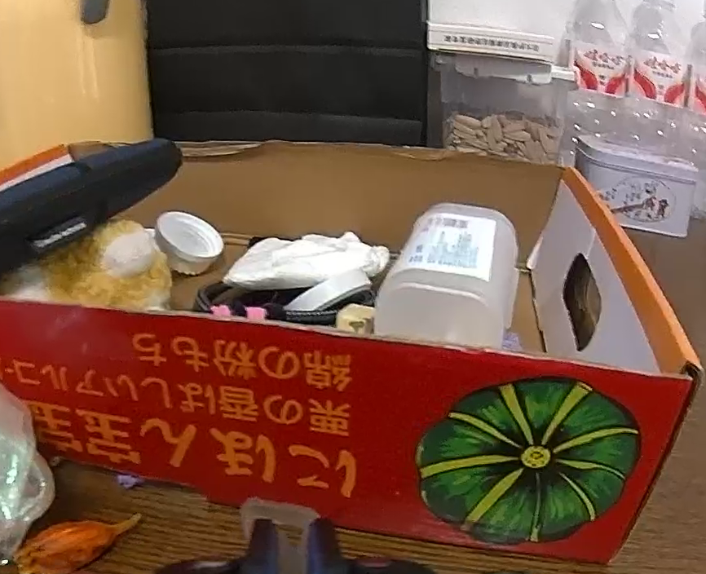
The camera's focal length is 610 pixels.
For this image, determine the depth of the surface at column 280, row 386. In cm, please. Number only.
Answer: 15.3
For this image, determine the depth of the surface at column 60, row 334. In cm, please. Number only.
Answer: 15.8
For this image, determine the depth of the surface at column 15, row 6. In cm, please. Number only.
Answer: 37.3
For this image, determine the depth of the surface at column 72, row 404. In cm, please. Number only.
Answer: 17.1
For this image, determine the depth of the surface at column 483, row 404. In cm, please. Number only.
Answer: 14.4
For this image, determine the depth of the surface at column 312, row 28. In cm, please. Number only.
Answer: 49.6
